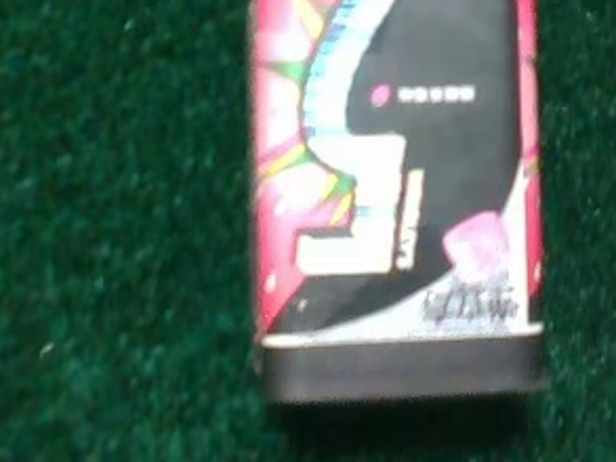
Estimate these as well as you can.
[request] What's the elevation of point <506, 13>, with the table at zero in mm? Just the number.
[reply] 42
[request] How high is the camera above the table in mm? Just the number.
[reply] 223
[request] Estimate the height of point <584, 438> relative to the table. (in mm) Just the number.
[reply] 0
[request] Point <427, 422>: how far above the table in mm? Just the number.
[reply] 0
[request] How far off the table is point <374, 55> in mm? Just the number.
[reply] 42
